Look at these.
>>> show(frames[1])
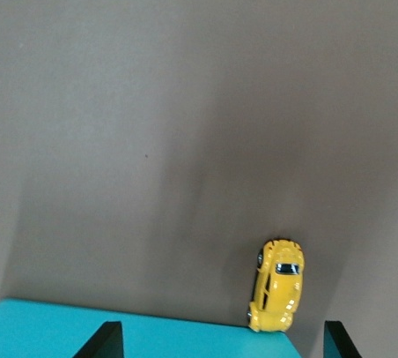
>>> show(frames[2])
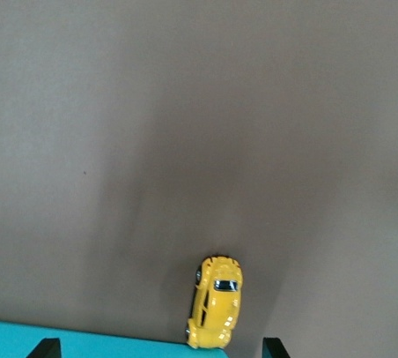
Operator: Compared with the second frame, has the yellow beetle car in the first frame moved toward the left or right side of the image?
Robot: Right
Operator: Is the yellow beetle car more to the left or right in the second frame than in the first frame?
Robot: Left
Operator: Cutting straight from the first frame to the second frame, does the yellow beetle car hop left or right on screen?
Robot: Left
